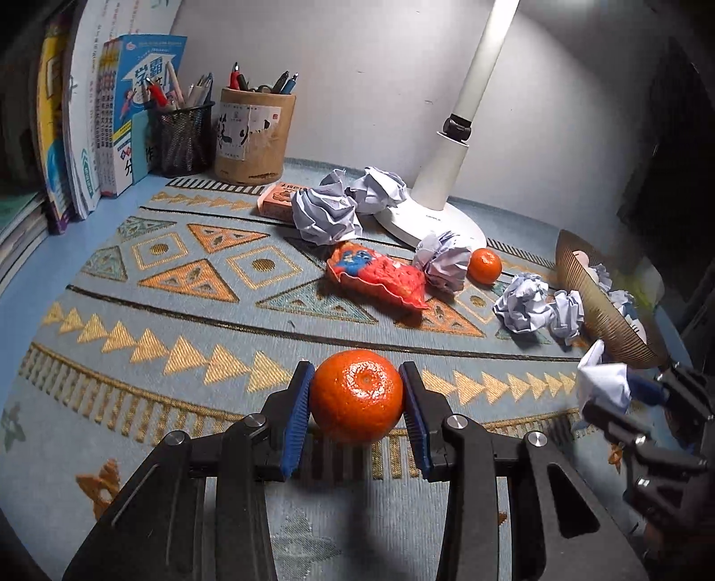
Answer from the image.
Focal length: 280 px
Not the pixel distance, the real one: how far is the spot at pixel (x=492, y=195) from the spot at pixel (x=295, y=242)? (in millimeters) No need to be exact. Digits only.
Answer:
356
Camera distance of the spot at pixel (x=529, y=129)? (in millimeters) No need to be exact. Digits only.
Answer:
315
Work out how far the spot at pixel (x=492, y=195) is from the camera's viewpoint. (in millimeters) No need to be exact. Digits only.
Answer:
405
Estimate the camera's range to the spot at pixel (x=468, y=406). (in millimeters) No need to be exact. Digits only.
Answer:
163
depth from camera for the spot at pixel (x=546, y=385)
(in millimeters) No need to be exact. Digits only.
Answer:
192
